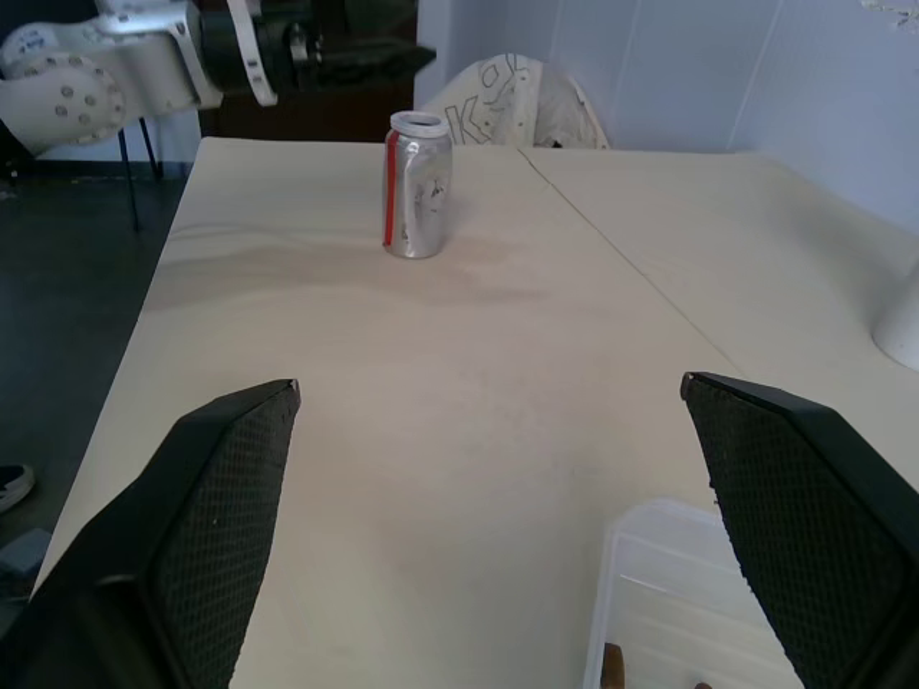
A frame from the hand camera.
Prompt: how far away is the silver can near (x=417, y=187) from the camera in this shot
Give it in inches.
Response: The depth is 16.7 in.

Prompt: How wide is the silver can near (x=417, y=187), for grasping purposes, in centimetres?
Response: It measures about 5.1 cm.

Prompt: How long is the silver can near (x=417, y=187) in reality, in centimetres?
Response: It comes to about 11.3 cm.

